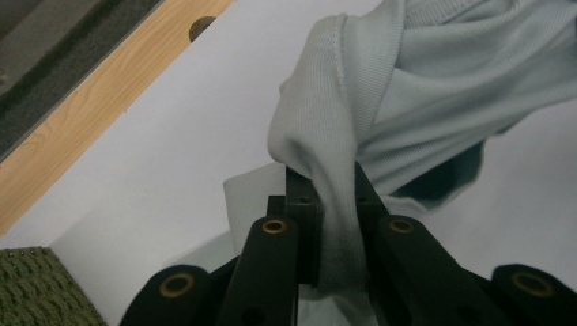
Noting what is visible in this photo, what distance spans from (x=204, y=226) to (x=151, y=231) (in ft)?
0.201

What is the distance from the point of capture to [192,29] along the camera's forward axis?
1.288 feet

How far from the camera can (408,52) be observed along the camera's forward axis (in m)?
0.094

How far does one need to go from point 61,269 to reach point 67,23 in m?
1.213

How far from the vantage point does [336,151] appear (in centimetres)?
8.7

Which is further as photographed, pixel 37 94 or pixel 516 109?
pixel 37 94

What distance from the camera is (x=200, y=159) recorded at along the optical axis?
336 mm

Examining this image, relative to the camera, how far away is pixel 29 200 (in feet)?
1.211

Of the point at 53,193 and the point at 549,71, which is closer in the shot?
the point at 549,71

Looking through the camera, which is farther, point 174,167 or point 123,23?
point 123,23

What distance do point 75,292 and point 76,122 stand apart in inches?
8.34

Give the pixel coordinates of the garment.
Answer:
[354,128]

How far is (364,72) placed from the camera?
92mm

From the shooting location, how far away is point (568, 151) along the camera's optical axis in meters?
0.289

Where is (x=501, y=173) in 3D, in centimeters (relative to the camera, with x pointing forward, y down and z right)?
(29.2, 1.0, 21.2)

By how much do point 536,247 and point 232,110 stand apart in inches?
13.28

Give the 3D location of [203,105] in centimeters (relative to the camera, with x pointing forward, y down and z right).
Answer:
(34.9, -6.9, -10.1)

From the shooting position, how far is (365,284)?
3.18 inches
